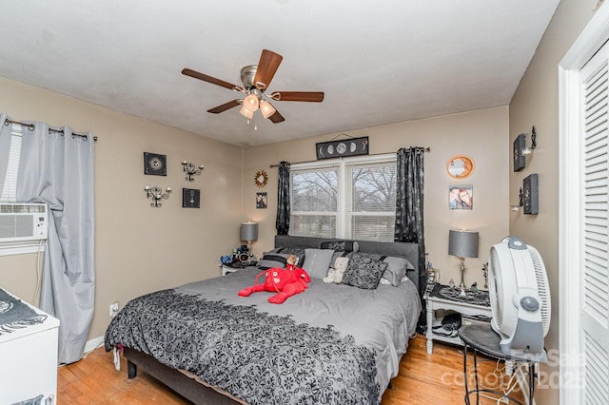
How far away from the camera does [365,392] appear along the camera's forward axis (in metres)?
1.53

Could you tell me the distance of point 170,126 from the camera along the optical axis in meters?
3.89

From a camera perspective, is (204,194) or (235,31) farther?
(204,194)

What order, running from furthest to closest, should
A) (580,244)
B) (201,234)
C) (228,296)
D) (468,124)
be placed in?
(201,234) > (468,124) > (228,296) > (580,244)

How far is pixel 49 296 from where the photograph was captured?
8.72 feet

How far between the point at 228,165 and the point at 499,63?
3.91 m

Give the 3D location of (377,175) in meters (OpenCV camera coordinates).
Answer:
(1.03, -0.38, 3.88)

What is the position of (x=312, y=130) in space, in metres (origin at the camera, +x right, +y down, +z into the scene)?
(0.12, -1.06, 4.05)

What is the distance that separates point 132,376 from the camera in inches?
96.2

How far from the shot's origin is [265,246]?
482 cm

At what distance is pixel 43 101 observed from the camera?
2.72m

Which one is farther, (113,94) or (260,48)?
(113,94)

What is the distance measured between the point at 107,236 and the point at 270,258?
76.1 inches

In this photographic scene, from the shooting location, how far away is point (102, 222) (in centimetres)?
316

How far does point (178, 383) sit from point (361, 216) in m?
2.87

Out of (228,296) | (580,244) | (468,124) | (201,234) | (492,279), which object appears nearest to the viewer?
(580,244)

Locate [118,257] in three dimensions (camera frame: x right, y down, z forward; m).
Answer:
(-2.23, 0.66, 3.29)

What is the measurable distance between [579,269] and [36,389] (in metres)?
2.68

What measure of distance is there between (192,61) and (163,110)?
1.34 meters

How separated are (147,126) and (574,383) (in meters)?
4.49

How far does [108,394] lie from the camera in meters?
2.25

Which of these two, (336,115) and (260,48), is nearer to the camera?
(260,48)

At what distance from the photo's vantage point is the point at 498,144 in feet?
10.1
